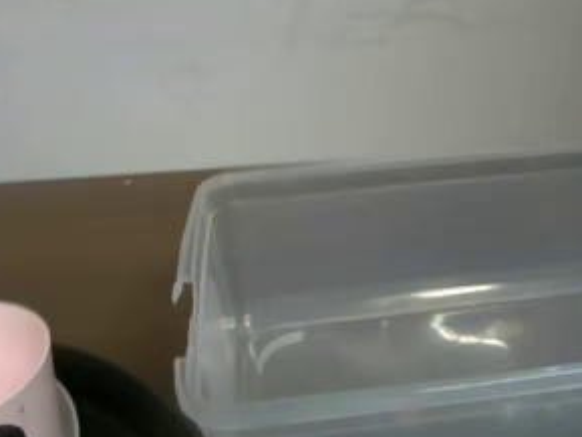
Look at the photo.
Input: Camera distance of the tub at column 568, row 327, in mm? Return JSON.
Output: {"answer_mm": 384}
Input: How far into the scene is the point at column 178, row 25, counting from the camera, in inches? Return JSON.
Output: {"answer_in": 22.8}
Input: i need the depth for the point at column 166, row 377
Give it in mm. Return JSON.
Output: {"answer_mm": 375}
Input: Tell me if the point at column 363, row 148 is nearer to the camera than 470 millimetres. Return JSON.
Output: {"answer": false}
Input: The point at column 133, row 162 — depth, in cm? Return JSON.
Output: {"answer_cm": 63.8}
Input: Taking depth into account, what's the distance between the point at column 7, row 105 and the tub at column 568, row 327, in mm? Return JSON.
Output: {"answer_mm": 509}
